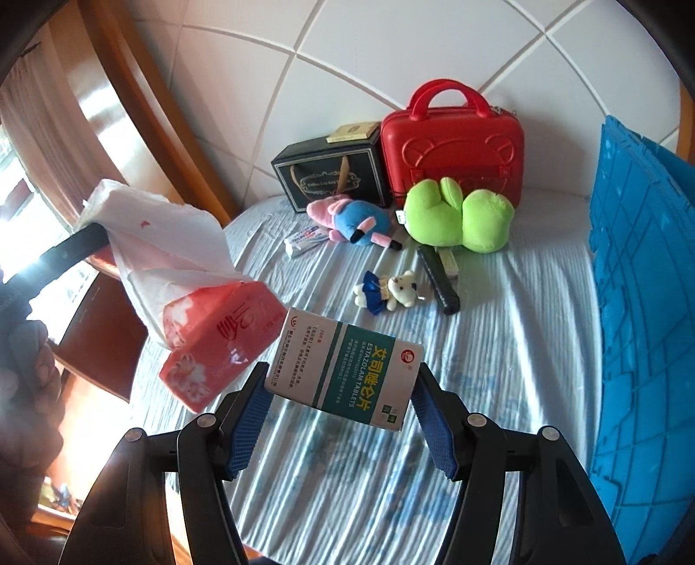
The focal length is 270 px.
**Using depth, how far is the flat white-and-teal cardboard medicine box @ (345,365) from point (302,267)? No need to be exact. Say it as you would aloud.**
fifty-eight centimetres

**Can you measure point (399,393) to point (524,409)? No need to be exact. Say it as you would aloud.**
thirty-six centimetres

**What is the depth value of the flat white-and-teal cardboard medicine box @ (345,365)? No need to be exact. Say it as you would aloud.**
ten centimetres

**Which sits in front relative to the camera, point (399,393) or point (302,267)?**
point (399,393)

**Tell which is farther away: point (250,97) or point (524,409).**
point (250,97)

